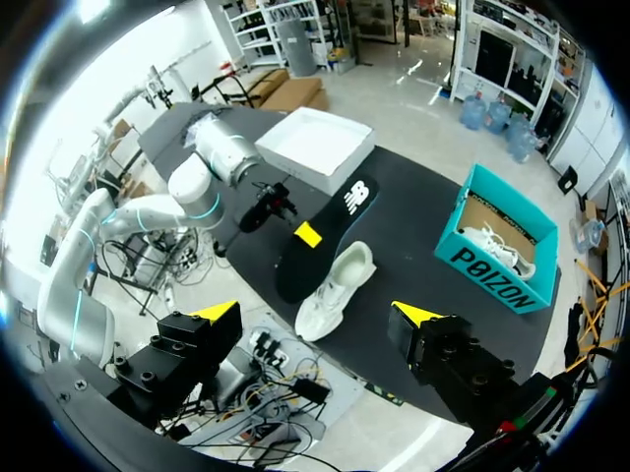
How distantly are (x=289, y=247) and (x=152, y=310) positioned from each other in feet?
6.858

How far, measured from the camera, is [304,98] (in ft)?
5.913

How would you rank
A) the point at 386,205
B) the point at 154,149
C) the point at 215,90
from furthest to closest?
1. the point at 215,90
2. the point at 154,149
3. the point at 386,205

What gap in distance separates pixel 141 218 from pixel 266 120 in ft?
2.825

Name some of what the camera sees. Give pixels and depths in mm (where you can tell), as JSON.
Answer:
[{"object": "shoebox", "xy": [496, 262]}, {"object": "insole", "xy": [324, 234], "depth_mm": 342}, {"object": "shoe", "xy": [336, 291], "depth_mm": 431}]

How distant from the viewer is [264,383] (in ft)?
3.222

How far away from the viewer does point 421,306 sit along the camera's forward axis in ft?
1.630

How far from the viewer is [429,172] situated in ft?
2.201

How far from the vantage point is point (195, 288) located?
150.6 centimetres

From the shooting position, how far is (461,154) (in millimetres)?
1591

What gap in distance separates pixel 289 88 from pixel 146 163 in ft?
10.218

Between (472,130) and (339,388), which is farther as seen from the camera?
(472,130)

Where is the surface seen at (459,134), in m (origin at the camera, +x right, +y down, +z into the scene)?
(1.561, -1.071, 1.709)

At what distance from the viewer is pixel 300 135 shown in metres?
0.875

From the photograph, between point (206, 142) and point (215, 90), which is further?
point (215, 90)

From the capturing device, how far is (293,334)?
1.132 meters

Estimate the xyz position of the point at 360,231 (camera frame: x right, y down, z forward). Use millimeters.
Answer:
(134, -1, 629)

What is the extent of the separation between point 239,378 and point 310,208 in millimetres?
963
